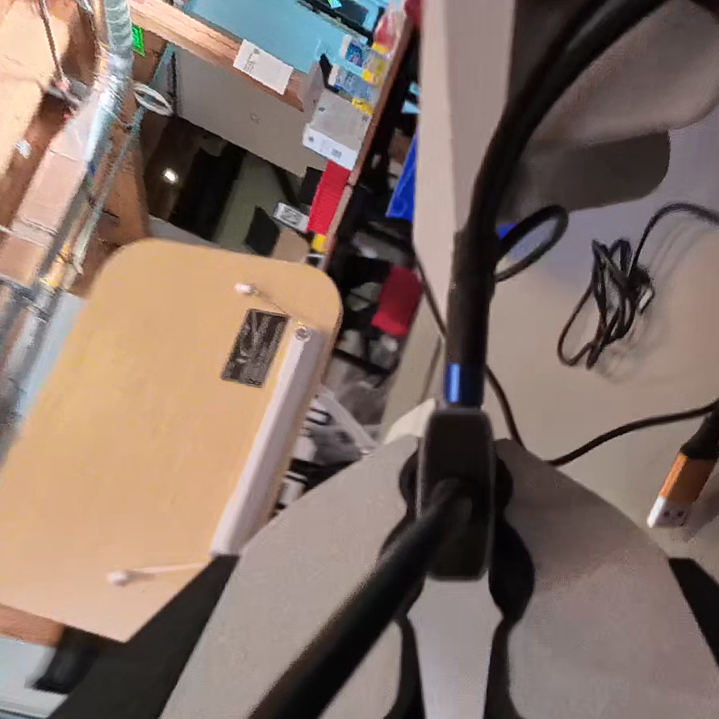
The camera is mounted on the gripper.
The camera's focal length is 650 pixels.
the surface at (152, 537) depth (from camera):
51.8 cm
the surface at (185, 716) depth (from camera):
6.8 cm
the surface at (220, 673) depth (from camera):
7.3 cm
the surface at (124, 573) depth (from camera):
50.3 cm
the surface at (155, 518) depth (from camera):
52.6 cm
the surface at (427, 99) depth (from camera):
13.4 cm
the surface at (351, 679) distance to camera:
6.9 cm
